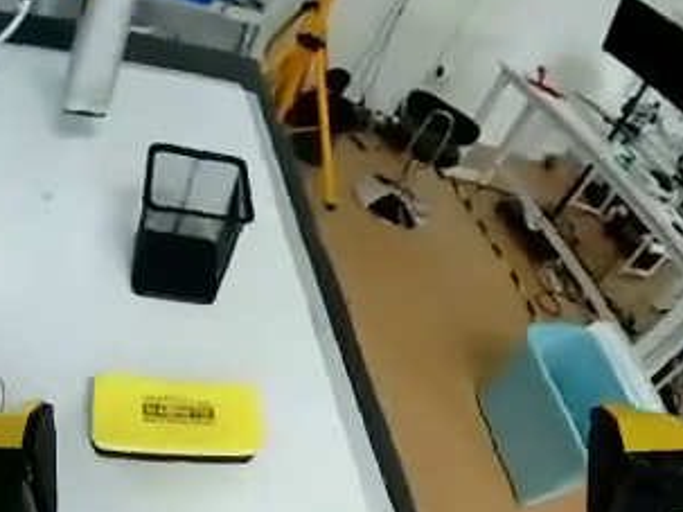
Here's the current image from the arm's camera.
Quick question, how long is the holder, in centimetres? 11.9
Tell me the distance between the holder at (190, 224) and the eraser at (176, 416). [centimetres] 12.8
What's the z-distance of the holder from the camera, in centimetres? 31.5
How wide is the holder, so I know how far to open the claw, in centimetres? 7.1
